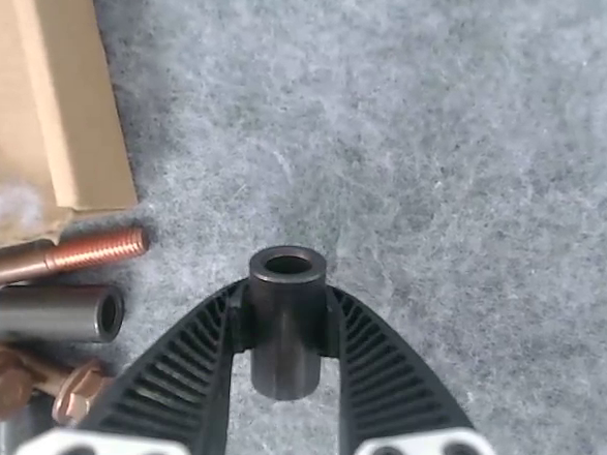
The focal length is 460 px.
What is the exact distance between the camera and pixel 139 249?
0.152m

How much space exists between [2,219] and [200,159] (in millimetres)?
59

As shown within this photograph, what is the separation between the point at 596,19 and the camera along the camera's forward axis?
145 millimetres

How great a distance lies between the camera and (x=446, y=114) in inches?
5.85

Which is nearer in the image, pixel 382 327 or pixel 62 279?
pixel 382 327

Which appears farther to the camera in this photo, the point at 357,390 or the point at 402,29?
the point at 402,29

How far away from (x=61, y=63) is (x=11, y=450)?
11.9cm

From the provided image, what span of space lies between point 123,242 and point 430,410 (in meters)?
0.109

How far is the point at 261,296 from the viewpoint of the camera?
0.368 ft

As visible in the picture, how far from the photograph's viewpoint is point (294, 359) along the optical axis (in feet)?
0.385

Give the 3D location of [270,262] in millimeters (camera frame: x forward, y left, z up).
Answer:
(120, 8, -9)

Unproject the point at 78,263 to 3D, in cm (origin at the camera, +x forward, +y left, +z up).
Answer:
(15.2, 7.2, -1.1)

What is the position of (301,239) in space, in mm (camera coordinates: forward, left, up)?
(154, 1, -4)

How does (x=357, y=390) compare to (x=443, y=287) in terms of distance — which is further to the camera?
(x=443, y=287)

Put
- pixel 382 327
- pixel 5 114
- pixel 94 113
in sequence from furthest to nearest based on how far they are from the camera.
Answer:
1. pixel 5 114
2. pixel 94 113
3. pixel 382 327

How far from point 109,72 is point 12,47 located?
0.037 m

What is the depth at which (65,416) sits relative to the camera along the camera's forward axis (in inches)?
5.72

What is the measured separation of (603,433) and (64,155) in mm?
179

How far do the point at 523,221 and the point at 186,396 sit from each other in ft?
0.374

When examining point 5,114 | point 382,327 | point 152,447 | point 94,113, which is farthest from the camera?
point 5,114

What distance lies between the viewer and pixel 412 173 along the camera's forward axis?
5.89 inches

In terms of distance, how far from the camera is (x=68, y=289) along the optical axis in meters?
0.150

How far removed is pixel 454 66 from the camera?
149 millimetres
